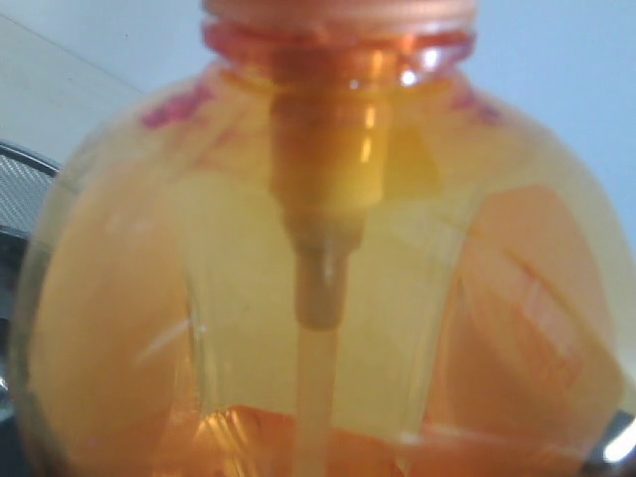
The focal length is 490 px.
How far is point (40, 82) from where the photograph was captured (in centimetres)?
43.1

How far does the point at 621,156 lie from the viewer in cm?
45.6

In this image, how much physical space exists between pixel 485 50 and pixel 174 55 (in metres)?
0.295

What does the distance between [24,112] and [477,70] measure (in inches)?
14.98

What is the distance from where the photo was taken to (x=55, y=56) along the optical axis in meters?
0.483

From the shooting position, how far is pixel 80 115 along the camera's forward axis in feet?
1.374

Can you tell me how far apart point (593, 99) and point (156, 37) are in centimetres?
41.1

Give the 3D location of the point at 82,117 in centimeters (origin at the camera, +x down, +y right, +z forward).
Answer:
(-8.6, -19.8, 41.8)

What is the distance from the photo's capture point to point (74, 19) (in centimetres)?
49.1

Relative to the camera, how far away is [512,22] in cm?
42.1

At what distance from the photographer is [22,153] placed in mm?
225

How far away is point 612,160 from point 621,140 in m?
0.020

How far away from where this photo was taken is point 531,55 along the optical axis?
0.430 metres

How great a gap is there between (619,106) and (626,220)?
0.378 feet

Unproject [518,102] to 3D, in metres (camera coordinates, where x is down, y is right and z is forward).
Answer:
(-0.106, 0.184, 0.451)

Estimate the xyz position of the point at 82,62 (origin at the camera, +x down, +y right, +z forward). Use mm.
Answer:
(-159, -237, 501)

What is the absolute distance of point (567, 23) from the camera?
413mm

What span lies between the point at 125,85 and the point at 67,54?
0.064 metres
